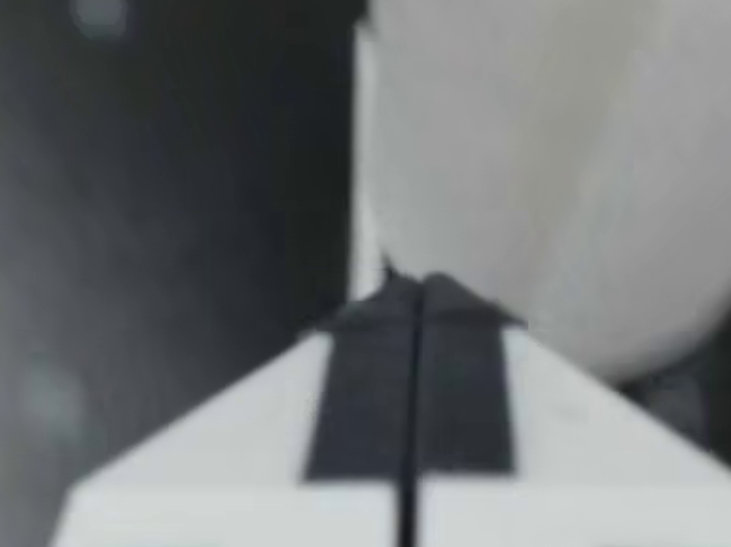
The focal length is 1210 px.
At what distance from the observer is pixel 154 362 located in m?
0.416

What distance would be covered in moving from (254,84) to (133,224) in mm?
73

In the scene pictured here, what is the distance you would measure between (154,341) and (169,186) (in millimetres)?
61

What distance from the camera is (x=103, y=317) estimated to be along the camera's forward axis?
1.386 ft

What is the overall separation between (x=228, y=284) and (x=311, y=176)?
5.2cm

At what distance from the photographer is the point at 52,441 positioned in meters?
0.404

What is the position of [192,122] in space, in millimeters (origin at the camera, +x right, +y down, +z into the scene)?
(-65, -57, 456)

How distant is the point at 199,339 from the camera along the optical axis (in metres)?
0.420

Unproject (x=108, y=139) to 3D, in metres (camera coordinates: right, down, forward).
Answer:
(-0.095, -0.050, 0.451)

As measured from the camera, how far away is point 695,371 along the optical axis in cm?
42.1

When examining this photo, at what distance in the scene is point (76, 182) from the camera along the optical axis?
0.444 m

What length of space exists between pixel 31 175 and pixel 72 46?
0.187 feet

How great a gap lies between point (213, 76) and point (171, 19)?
3.1 cm

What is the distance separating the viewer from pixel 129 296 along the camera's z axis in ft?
1.398

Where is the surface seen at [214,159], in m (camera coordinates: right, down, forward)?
(-0.055, -0.042, 0.449)

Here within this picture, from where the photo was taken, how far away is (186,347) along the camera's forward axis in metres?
0.419

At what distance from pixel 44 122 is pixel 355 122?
0.115 metres

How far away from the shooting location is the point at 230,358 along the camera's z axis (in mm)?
418
